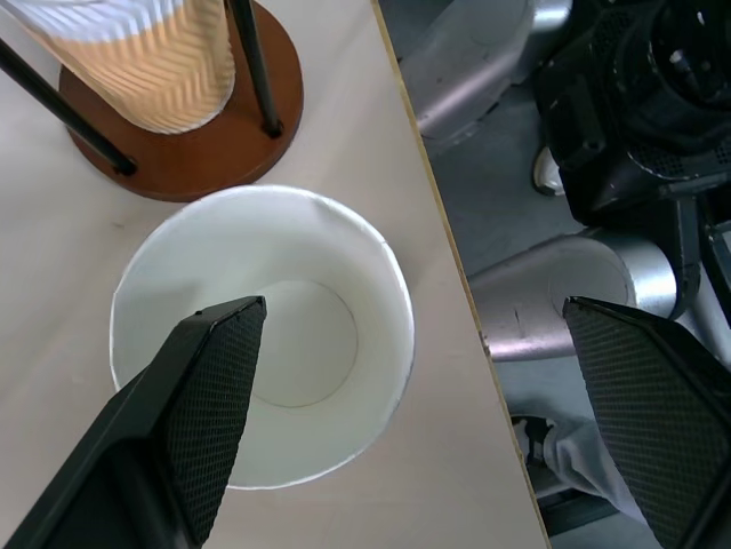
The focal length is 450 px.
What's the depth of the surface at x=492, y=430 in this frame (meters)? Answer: The depth is 0.20 meters.
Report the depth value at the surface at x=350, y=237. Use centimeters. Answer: The camera is 13 centimeters from the surface at x=350, y=237.
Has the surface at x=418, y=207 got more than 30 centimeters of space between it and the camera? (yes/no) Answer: no
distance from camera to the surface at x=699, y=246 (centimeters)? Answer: Maybe 33 centimeters.
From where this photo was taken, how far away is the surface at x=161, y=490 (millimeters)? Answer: About 61 millimeters from the camera.
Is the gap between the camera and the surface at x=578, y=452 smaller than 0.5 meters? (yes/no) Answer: no
